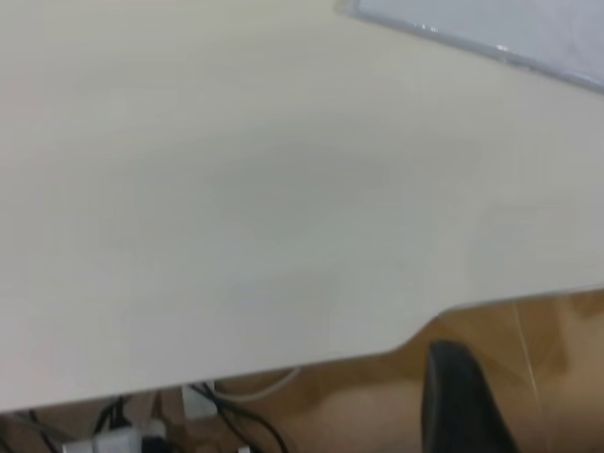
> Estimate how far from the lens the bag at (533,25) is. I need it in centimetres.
52.4 cm
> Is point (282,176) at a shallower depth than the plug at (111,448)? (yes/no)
yes
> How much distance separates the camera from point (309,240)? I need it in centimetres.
47.8 cm
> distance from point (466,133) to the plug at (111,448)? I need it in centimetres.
92.9 cm
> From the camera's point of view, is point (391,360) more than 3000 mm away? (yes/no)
no
